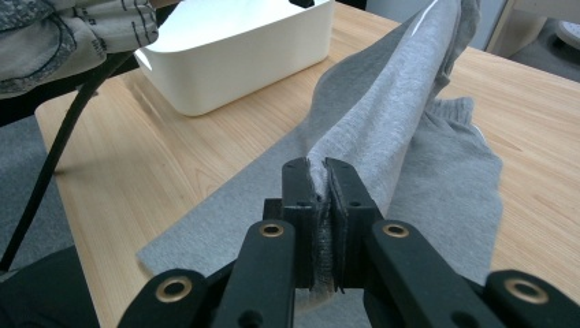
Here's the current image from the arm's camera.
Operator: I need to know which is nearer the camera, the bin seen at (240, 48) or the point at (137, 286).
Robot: Looks like the point at (137, 286).
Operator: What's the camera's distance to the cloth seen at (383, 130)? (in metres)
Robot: It's 0.164 metres away.
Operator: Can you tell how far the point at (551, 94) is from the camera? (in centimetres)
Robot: I'd say 38.4 centimetres.
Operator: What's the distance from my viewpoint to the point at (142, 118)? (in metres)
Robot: Roughly 0.396 metres from the viewpoint.
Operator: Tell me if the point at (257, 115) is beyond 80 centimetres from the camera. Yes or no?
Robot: No
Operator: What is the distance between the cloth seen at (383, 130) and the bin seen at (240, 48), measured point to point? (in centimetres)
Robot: Best guess: 25.0 centimetres.
